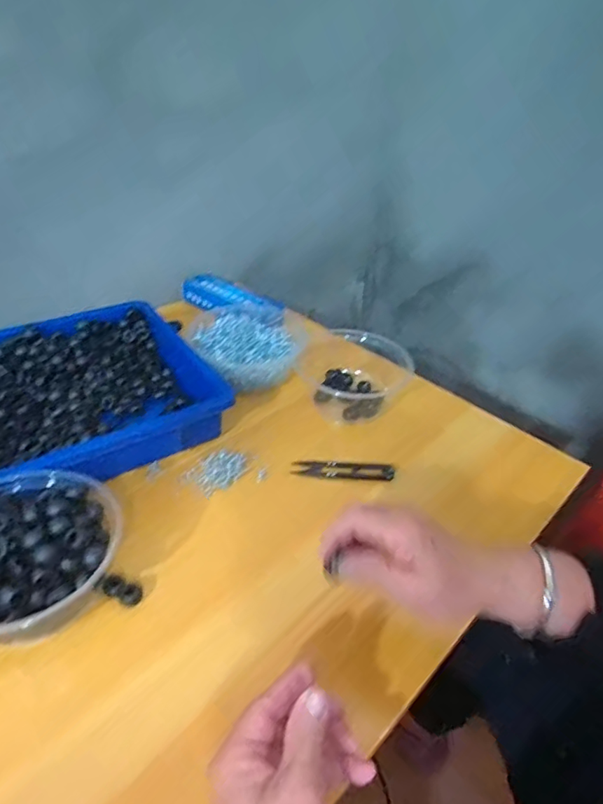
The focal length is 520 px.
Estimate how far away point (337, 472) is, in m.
0.519
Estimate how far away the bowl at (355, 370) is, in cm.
61.8
